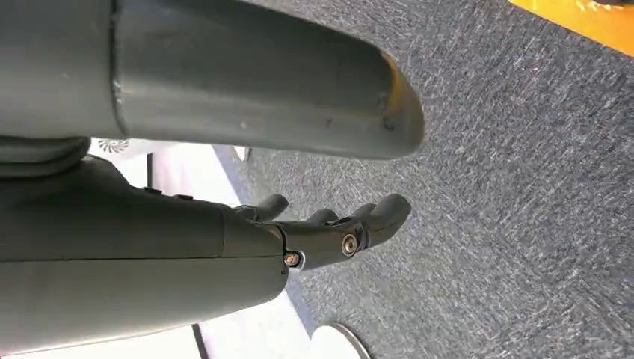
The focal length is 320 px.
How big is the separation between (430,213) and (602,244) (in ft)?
0.899

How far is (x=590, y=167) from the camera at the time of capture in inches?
17.26

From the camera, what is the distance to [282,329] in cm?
122.8

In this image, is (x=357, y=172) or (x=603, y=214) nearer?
(x=603, y=214)

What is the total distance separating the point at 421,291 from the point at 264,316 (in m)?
0.861

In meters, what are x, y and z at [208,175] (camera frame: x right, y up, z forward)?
(-0.560, 0.033, 1.668)

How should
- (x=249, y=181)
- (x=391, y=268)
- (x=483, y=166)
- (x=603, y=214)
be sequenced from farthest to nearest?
(x=249, y=181)
(x=391, y=268)
(x=483, y=166)
(x=603, y=214)

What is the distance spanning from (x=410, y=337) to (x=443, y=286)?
171 millimetres

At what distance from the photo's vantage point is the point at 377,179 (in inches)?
30.13

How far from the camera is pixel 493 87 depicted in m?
0.529

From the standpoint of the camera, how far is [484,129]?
0.550 m

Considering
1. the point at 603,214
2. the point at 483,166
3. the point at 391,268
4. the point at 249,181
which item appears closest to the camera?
the point at 603,214

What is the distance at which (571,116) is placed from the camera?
17.68 inches

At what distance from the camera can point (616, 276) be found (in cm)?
43.1

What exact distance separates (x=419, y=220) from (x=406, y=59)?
33.3cm

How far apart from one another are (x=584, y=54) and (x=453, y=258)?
388 mm

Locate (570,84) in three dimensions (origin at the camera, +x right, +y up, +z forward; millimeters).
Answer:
(352, 135, 446)

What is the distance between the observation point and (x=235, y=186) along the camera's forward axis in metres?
1.450

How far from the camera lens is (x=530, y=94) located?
486mm

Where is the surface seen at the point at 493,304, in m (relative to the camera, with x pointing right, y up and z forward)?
(0.315, -0.221, 0.575)

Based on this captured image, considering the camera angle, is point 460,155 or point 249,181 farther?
point 249,181

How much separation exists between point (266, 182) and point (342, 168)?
0.434 meters

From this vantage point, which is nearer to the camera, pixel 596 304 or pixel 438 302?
pixel 596 304
